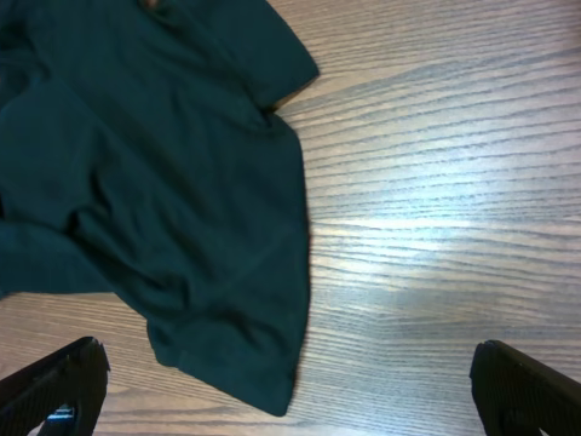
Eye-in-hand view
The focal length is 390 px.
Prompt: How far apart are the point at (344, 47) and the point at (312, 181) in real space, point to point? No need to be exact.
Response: 11 centimetres

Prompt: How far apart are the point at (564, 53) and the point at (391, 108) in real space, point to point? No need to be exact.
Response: 12 centimetres

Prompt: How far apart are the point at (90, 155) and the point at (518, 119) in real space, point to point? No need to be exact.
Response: 38 centimetres

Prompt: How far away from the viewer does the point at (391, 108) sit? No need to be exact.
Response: 31 centimetres

